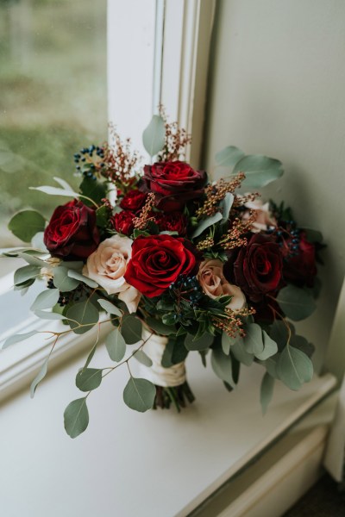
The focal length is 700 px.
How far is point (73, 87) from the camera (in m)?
0.924
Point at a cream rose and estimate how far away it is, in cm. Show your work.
Pixel: (113, 269)
Edge pixels: (103, 240), (130, 312)
Span in the image = sqrt((130 - 103)^2 + (312 - 240)^2) = 77 px
Actual span ≈ 8.3 cm
Depth = focal length * actual span / span in the image = 700 * 8.3 / 77 = 75.5 cm
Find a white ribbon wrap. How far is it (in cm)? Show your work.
Pixel: (157, 367)
Edge pixels: (143, 330), (172, 386)
Span in the image = sqrt((172 - 143)^2 + (386 - 330)^2) = 63 px
Actual span ≈ 8.0 cm
Depth = focal length * actual span / span in the image = 700 * 8.0 / 63 = 88.9 cm
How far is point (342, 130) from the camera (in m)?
0.858
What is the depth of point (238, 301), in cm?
77.2
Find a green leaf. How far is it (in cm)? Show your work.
Pixel: (259, 171)
Edge pixels: (232, 171), (283, 170)
Span in the image = sqrt((283 - 232)^2 + (171 - 170)^2) = 51 px
Actual span ≈ 6.4 cm
Depth = focal length * actual span / span in the image = 700 * 6.4 / 51 = 87.8 cm
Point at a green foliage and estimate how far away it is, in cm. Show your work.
Pixel: (294, 368)
Edge pixels: (287, 345), (298, 389)
Span in the image = sqrt((298 - 287)^2 + (389 - 345)^2) = 45 px
Actual span ≈ 5.2 cm
Depth = focal length * actual span / span in the image = 700 * 5.2 / 45 = 80.9 cm
